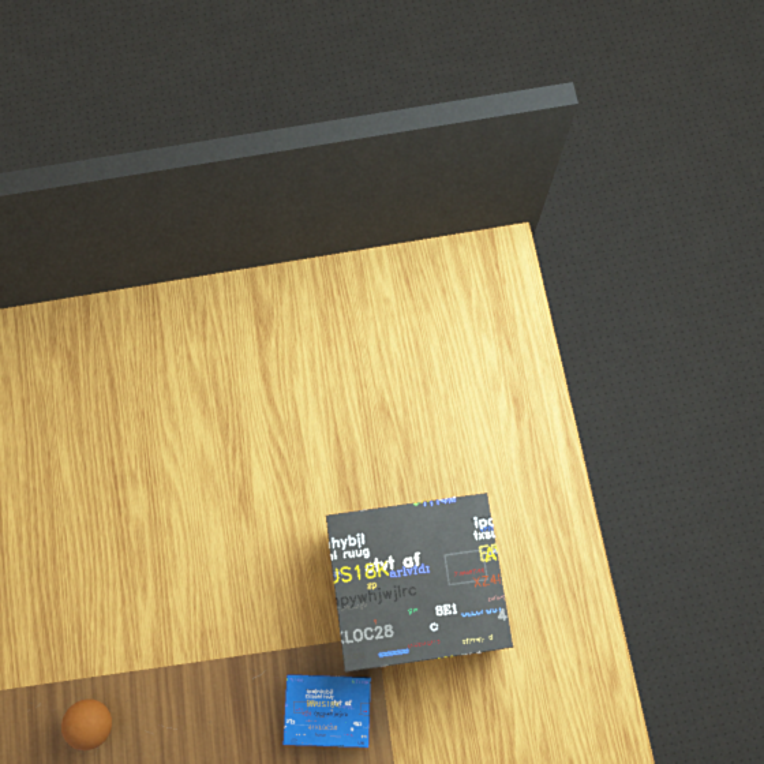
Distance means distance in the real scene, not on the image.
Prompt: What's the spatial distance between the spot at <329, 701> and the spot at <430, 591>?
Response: 0.142m

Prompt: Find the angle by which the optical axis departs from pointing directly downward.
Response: 16 degrees

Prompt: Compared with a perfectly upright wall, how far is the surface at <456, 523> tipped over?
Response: 90 degrees

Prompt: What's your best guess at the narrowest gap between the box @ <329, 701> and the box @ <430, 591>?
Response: 0.005m

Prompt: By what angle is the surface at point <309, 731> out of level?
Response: 0 degrees

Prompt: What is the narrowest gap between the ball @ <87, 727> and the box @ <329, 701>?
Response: 0.153m

